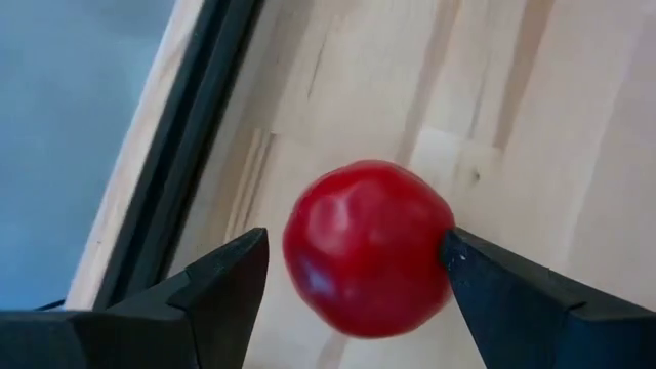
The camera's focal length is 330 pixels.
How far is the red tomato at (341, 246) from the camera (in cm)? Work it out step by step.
Real span: about 5.3 cm
Endpoints: (283, 242), (437, 254)
Span in the image = sqrt((437 - 283)^2 + (254 - 242)^2) = 154 px
Depth = focal length * real span / span in the image = 330 * 5.3 / 154 = 11.4 cm
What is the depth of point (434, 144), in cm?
15.8
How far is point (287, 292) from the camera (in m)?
0.16
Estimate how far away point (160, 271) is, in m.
0.15
